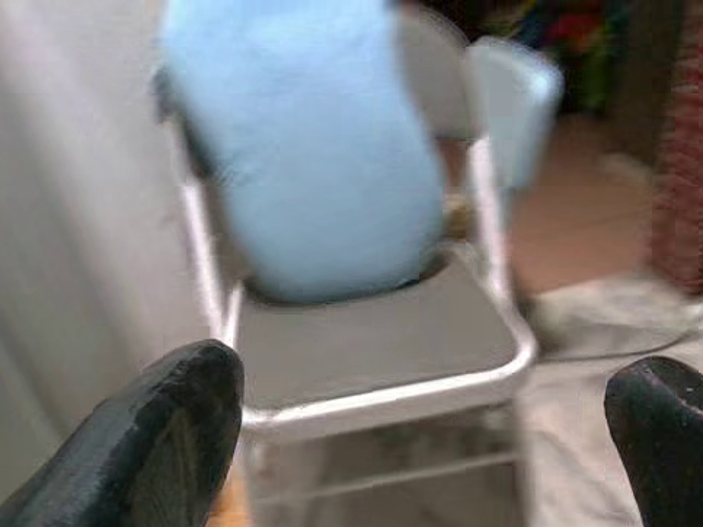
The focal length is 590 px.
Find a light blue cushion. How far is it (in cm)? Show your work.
Location: (290, 86)
Edges: (215, 164), (413, 103)
Apparent span = √((413 - 215)² + (164 - 103)²) = 207 px
Physical span ≈ 28.0 cm
Depth = focal length · physical span / apparent span = 590 · 28.0 / 207 = 79.8 cm
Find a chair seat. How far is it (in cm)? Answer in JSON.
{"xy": [393, 335], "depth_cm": 76.7}
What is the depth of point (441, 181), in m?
0.830
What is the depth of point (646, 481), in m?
0.089
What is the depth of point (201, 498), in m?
0.085
